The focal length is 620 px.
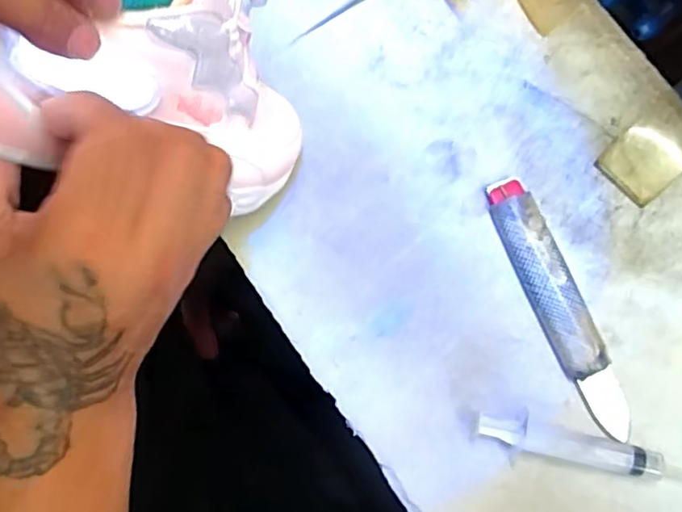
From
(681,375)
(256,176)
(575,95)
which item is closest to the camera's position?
(256,176)

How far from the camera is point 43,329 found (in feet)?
0.707

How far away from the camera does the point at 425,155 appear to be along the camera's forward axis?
398 mm

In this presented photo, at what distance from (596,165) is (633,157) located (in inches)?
0.95

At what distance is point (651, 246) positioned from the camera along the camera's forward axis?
383 millimetres

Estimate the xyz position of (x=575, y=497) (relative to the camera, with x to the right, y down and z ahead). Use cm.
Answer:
(13.5, 13.9, 35.4)

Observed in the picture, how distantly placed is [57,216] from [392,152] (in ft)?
0.771

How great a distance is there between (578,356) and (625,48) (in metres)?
0.211

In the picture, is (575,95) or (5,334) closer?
(5,334)

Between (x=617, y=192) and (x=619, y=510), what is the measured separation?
19.1cm

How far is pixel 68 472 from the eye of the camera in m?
0.246

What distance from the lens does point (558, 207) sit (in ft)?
1.277

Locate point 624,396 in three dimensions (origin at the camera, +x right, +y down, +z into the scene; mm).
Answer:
(169, 83, 365)

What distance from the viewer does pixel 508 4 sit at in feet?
1.366

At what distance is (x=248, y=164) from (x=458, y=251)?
0.143m

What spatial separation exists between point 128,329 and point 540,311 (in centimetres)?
24.3

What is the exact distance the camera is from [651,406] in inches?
14.33

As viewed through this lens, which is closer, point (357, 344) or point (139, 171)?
point (139, 171)

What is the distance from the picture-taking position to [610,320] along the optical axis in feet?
1.228

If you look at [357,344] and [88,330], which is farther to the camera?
[357,344]

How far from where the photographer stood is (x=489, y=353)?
37.3cm

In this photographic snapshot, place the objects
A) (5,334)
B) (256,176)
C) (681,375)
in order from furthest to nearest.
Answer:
(681,375) > (256,176) > (5,334)

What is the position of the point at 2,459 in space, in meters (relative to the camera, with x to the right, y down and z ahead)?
(-0.125, 0.076, 0.232)
